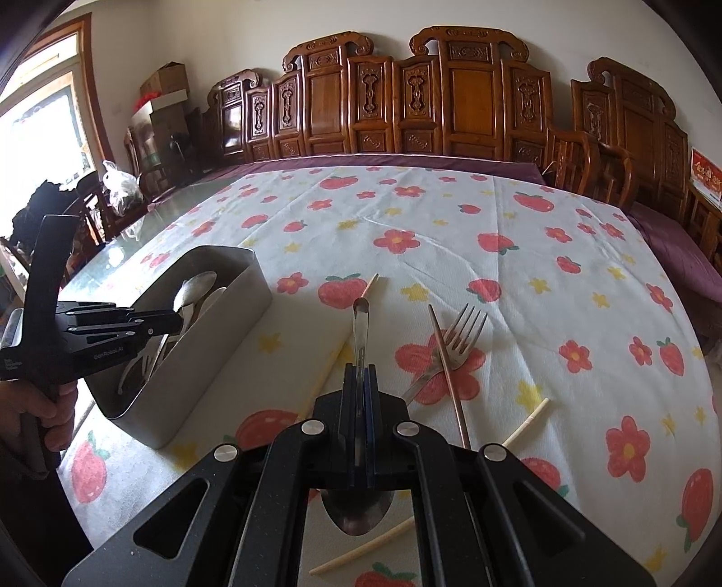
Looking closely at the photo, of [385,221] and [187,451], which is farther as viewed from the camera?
[385,221]

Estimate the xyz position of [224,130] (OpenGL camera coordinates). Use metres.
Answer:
(-0.888, 1.152, -1.415)

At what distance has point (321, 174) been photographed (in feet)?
1.947

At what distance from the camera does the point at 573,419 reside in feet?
0.474

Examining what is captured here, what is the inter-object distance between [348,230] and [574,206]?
42.8cm

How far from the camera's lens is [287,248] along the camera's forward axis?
35.6cm

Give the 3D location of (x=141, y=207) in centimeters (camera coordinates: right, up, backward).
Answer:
(-144.6, 64.3, -134.5)

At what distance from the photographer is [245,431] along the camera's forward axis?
177 mm

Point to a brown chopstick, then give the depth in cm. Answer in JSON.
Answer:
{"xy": [446, 361], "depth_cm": 19.4}

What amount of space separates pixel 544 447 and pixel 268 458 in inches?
6.85

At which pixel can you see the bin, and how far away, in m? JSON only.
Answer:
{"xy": [217, 348], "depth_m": 0.212}

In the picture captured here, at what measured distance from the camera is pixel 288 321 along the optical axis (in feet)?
0.837

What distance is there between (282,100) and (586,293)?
5.270 ft

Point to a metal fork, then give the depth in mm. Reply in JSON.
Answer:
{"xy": [460, 339], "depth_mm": 214}

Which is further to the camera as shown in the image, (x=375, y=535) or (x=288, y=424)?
(x=288, y=424)

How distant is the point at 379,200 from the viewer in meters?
0.434

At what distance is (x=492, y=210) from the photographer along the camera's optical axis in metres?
0.376

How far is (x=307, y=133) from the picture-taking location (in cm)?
123.1

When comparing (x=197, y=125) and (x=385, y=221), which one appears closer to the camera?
(x=385, y=221)

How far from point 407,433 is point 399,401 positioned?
0.022 m
